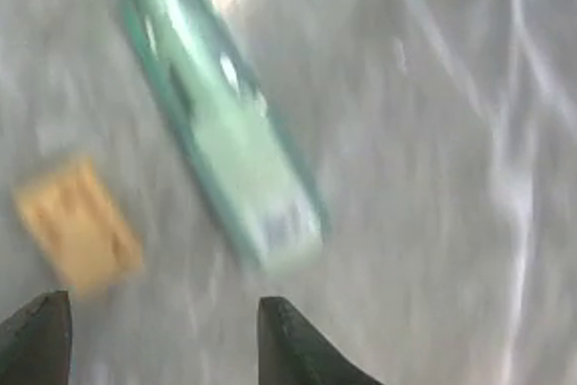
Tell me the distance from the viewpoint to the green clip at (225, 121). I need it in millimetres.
204
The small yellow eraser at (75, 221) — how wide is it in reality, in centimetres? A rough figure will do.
2
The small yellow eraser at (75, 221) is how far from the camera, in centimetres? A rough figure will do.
21
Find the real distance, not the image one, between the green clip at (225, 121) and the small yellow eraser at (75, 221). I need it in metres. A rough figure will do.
0.05
